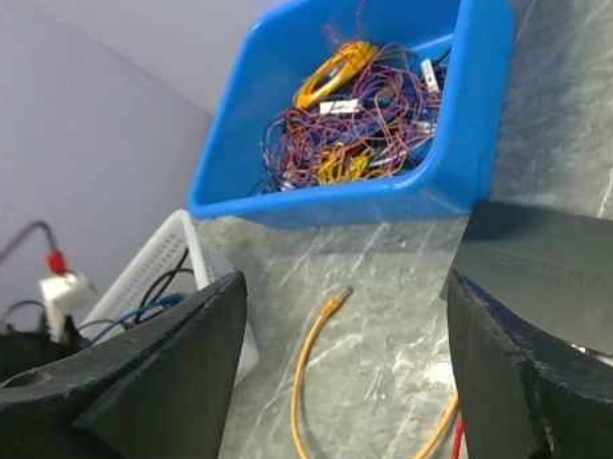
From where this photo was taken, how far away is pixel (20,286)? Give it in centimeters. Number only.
82.5
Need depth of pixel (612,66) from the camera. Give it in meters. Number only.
0.448
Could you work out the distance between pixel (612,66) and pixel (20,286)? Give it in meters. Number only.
0.835
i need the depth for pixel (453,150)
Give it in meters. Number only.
0.414
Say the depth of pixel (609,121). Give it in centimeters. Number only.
43.1
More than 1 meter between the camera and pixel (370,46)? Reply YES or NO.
NO
